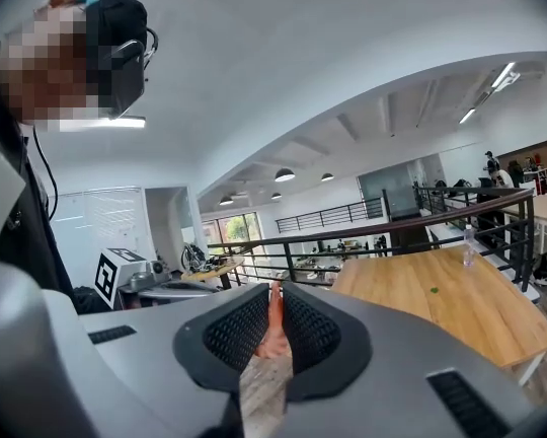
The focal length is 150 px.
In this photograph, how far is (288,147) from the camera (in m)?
4.728

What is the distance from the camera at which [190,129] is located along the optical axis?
8.836 ft

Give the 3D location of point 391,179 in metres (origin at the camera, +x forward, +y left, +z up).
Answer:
(5.087, -4.716, 1.522)

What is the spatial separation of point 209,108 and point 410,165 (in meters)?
6.849

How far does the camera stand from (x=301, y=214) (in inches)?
299.58

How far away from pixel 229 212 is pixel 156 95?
17.517 ft

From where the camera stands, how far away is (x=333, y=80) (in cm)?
103.6

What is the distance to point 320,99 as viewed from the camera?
1.158 m

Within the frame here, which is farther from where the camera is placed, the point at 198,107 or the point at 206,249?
the point at 206,249

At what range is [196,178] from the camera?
9.776 feet

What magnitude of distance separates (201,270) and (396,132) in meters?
7.184

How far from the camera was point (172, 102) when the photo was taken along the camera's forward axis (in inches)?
76.81

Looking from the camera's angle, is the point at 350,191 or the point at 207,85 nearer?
the point at 207,85

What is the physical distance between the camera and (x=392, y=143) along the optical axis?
175.51 inches

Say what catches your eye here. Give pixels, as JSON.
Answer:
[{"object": "table", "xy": [478, 310]}]

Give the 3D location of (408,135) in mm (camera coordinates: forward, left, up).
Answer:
(4020, -4956, 3019)

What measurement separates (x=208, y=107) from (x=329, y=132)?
3.768 m

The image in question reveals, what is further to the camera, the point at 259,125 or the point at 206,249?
the point at 206,249
